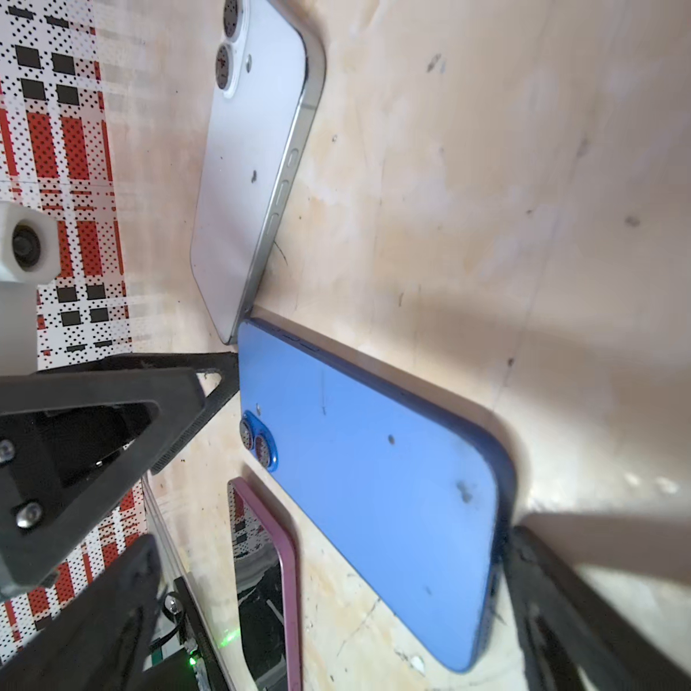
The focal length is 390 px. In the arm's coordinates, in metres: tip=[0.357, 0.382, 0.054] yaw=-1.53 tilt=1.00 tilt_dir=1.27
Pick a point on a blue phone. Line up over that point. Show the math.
Blue phone: at (397, 476)
Going straight down, the gripper lands at: (416, 508)
Offset right in the picture ~ -0.008 m
Offset up in the picture ~ 0.006 m
Picture right, in the arm's axes = (cos(yaw), sin(yaw)) = (cos(-1.53), sin(-1.53)) = (0.041, -0.999)
Picture up, in the arm's axes = (-sin(yaw), cos(yaw)) = (0.999, 0.041)
Move = offset right * picture right + offset up * picture up = -0.008 * (0.041, -0.999) + 0.006 * (0.999, 0.041) = (0.006, 0.008) m
New position = tip + move = (0.357, 0.382) + (0.006, 0.008) = (0.363, 0.390) m
Length of the move = sqrt(0.006**2 + 0.008**2) = 0.010 m
Lined up to begin with (within 0.02 m)? 0.010 < 0.02, so yes
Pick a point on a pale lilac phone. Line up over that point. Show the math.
Pale lilac phone: at (262, 545)
Going straight down, the gripper lands at: (416, 508)
Offset right in the picture ~ -0.102 m
Offset up in the picture ~ -0.074 m
Picture right, in the arm's axes = (cos(yaw), sin(yaw)) = (cos(-1.53), sin(-1.53)) = (0.041, -0.999)
Picture up, in the arm's axes = (-sin(yaw), cos(yaw)) = (0.999, 0.041)
Move = offset right * picture right + offset up * picture up = -0.102 * (0.041, -0.999) + (-0.074) * (0.999, 0.041) = (-0.078, 0.099) m
New position = tip + move = (0.357, 0.382) + (-0.078, 0.099) = (0.279, 0.481) m
Length of the move = sqrt((-0.078)**2 + 0.099**2) = 0.126 m
Lined up to begin with (within 0.02 m)? 0.126 >= 0.02, so no
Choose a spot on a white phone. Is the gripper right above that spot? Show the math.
White phone: at (270, 61)
Going straight down, the gripper lands at: (416, 508)
Offset right in the picture ~ -0.069 m
Offset up in the picture ~ 0.133 m
Picture right, in the arm's axes = (cos(yaw), sin(yaw)) = (cos(-1.53), sin(-1.53)) = (0.041, -0.999)
Picture up, in the arm's axes = (-sin(yaw), cos(yaw)) = (0.999, 0.041)
Move = offset right * picture right + offset up * picture up = -0.069 * (0.041, -0.999) + 0.133 * (0.999, 0.041) = (0.130, 0.074) m
New position = tip + move = (0.357, 0.382) + (0.130, 0.074) = (0.487, 0.456) m
Length of the move = sqrt(0.130**2 + 0.074**2) = 0.150 m
Lined up (within 0.02 m)? 0.150 >= 0.02, so no
